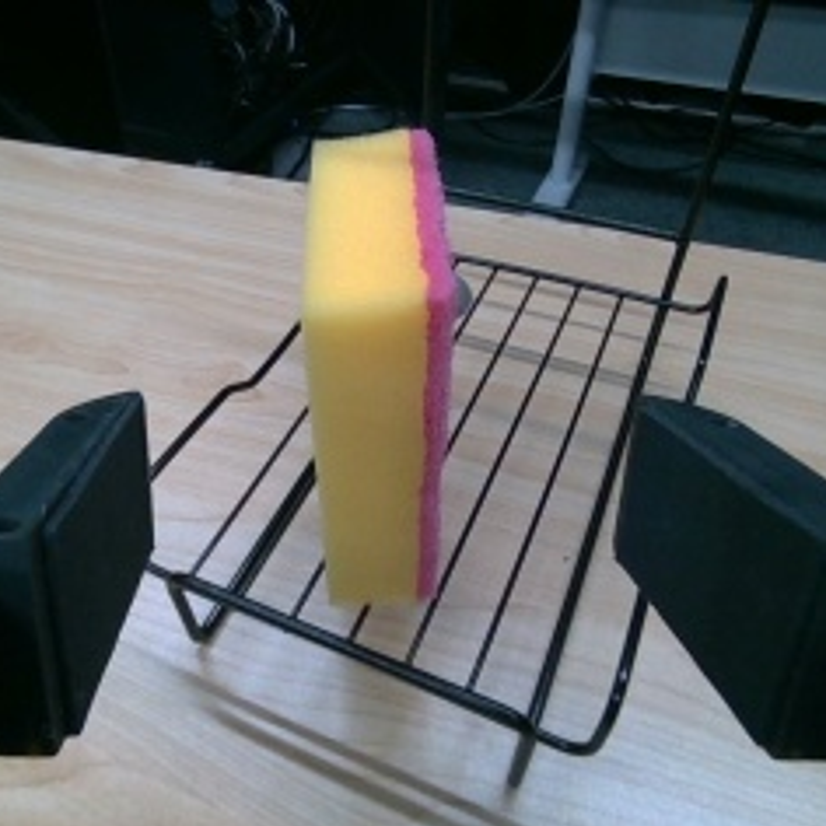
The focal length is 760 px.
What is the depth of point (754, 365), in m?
0.325
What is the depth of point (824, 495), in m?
0.074
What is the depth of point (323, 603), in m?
0.260
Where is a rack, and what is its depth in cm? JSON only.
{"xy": [558, 334], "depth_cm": 33.8}
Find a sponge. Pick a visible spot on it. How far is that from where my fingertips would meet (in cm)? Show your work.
Where the fingertips would meet: at (384, 464), depth ≈ 11.2 cm
Sponge: at (379, 274), depth ≈ 14.8 cm
Ahead = object depth − fingertip depth = 14.8 − 11.2 = 3.6 cm
Right of the fingertips ≈ 0.2 cm
Down from the fingertips ≈ -3.5 cm
Straight-line distance = √(ahead² + right² + down²) = √(3.6² + 0.2² + (-3.5)²) = 5.0 cm
